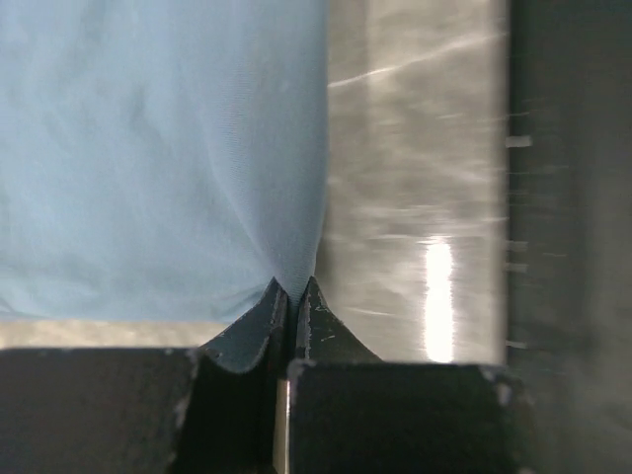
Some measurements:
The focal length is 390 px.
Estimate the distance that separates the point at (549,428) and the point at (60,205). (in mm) 300 mm
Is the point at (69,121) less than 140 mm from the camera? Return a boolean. false
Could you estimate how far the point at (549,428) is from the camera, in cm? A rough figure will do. 20 cm
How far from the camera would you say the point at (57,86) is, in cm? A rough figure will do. 22 cm
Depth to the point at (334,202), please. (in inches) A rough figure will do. 8 in
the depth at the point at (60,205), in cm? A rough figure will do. 23 cm
